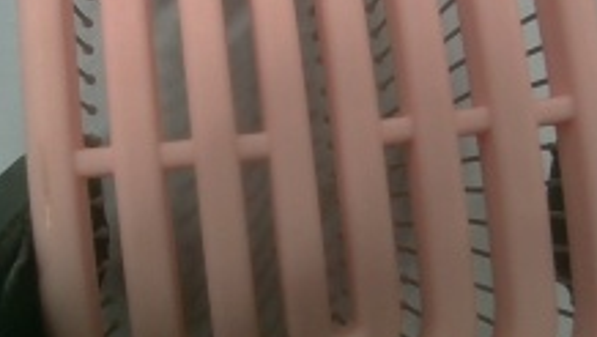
<question>Is there a brush in view?</question>
<answer>yes</answer>
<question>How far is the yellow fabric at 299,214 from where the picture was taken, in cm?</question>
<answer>I can't find the yellow fabric in this picture.</answer>
